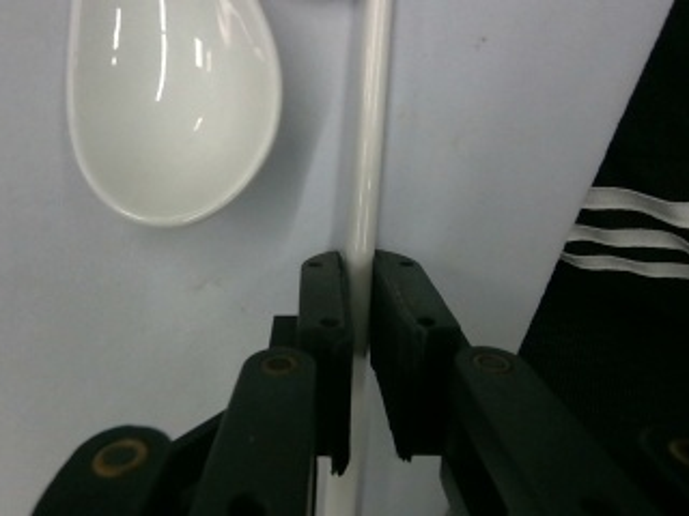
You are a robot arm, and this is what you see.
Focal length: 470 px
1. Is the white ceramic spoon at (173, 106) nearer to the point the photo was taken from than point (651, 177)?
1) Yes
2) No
1
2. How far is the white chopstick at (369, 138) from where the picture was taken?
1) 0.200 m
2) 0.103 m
2
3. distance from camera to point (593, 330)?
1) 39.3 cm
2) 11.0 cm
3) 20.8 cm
3
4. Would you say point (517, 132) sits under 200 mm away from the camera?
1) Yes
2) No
1
